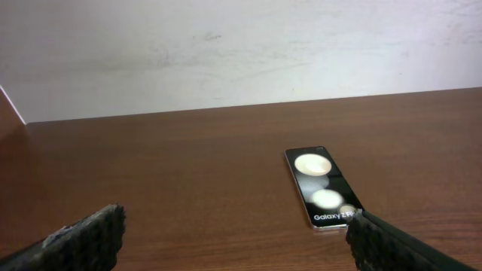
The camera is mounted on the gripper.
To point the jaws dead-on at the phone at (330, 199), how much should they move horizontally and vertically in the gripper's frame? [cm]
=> 11.7 centimetres to the right; 14.5 centimetres down.
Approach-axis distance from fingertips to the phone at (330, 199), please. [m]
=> 0.181 metres.
